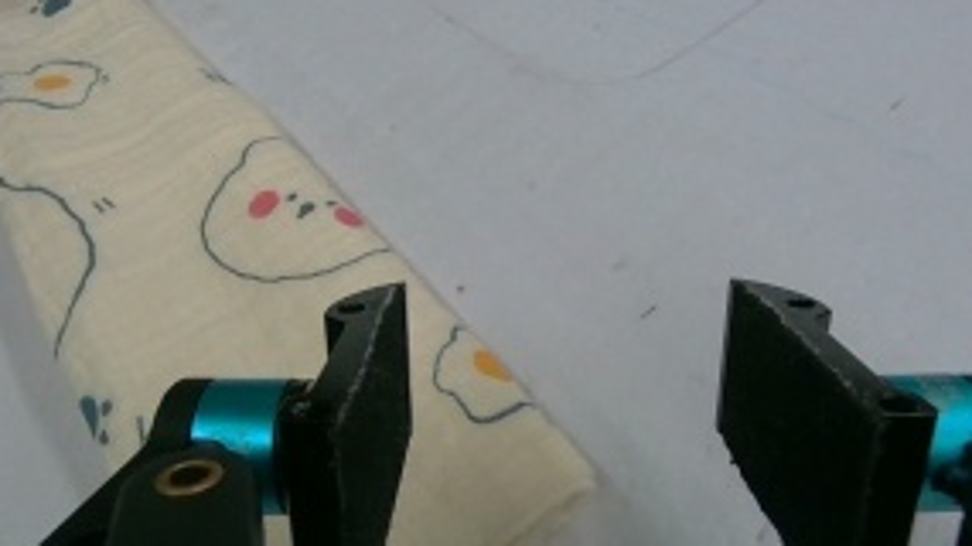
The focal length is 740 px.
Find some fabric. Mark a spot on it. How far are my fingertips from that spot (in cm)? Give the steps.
Where the fingertips would meet: pixel (548, 356), depth ≈ 11.2 cm
Fabric: pixel (192, 240), depth ≈ 17.4 cm
Forward = object depth - fingertip depth = 17.4 - 11.2 = 6.2 cm
Right of the fingertips ≈ -7.9 cm
Down from the fingertips ≈ -2.4 cm
Straight-line distance = sqrt(forward^2 + right^2 + down^2) = sqrt(6.2^2 + (-7.9)^2 + (-2.4)^2) = 10.3 cm
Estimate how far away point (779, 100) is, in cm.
19.3
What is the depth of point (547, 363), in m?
0.16
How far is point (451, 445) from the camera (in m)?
0.14
